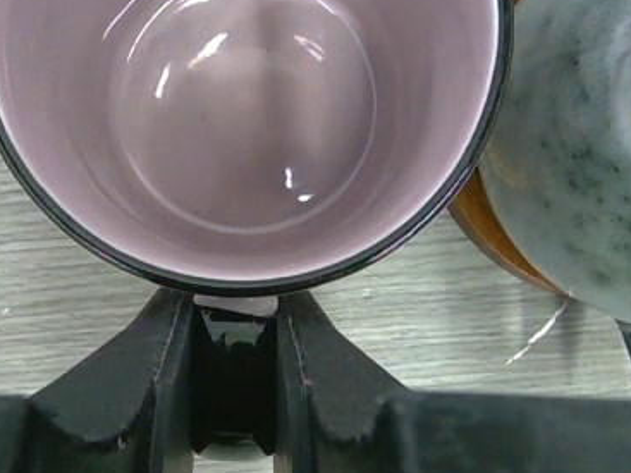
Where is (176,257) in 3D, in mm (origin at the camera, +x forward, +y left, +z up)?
(112, 23, -3)

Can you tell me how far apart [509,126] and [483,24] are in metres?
0.039

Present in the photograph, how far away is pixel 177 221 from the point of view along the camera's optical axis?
14.3cm

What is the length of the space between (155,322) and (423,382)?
113 millimetres

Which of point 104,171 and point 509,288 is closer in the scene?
point 104,171

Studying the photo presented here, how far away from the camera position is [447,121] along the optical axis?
0.118 metres

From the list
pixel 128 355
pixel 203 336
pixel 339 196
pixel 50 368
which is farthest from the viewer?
pixel 50 368

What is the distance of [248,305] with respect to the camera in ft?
0.392

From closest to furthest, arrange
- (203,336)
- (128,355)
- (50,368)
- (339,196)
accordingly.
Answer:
(128,355) → (203,336) → (339,196) → (50,368)

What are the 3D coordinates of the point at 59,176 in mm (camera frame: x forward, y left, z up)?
(109, 43, 10)

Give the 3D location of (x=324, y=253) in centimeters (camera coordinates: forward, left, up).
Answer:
(10.8, -0.1, -0.3)

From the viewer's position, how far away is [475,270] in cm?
20.4

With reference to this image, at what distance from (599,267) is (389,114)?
0.167ft

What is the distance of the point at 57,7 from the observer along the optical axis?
0.117 metres

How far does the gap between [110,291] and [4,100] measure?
103 mm

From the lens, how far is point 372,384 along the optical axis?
8.9 cm

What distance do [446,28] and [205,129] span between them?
0.056 m

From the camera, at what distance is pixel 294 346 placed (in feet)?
0.332

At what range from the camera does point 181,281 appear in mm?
104

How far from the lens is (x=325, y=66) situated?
150 millimetres

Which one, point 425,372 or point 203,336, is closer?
point 203,336

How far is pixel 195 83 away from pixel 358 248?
0.065 meters

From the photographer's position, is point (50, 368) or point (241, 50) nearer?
point (241, 50)
